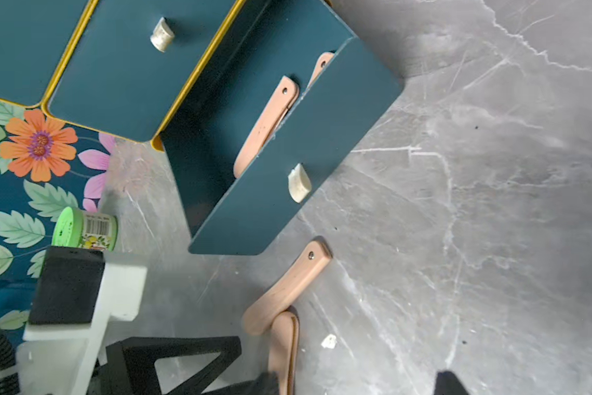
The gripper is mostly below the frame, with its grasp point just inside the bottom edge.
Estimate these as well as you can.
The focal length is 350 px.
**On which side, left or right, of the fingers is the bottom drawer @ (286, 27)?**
left

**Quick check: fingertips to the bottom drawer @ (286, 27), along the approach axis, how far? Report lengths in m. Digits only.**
0.308

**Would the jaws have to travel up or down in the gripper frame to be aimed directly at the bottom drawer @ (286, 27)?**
up

